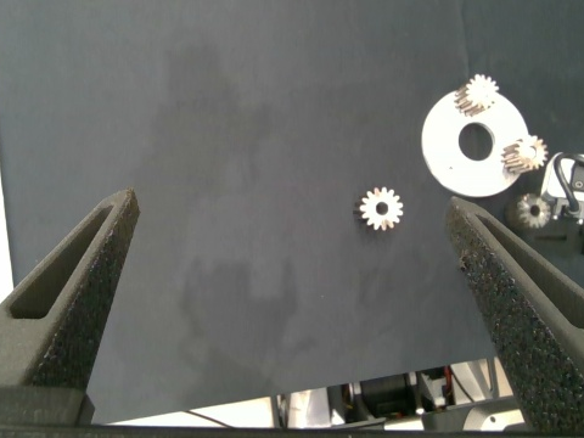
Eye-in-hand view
Q: Is the point at (x=108, y=413) more remote from the camera than the white round base plate seen at (x=451, y=158)? Yes or no?
A: No.
Q: Along the viewing direction, how far away is the point at (x=388, y=273) in m? Number only.
A: 0.498
Q: Give me the range from the camera to the point at (x=518, y=201). Use m. Number only.
A: 0.512
